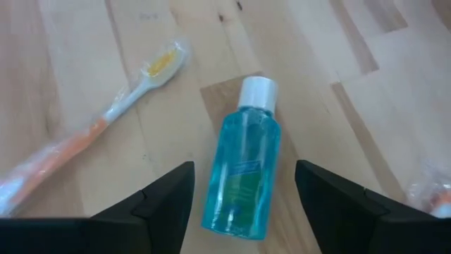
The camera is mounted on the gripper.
**What length does the small blue bottle have?**
About 88 millimeters.

**Distance, the orange toothbrush at (106,123) to the small blue bottle at (242,176)?**
About 88 millimeters.

**Where along the depth axis is the orange toothbrush, counting from the camera?**
About 138 millimeters.

